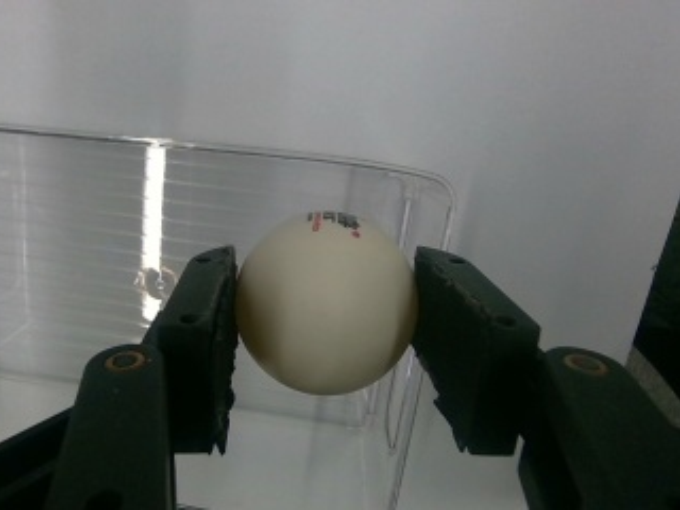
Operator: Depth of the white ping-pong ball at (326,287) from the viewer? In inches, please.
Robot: about 3.0 in
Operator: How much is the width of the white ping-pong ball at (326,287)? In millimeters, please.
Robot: about 33 mm
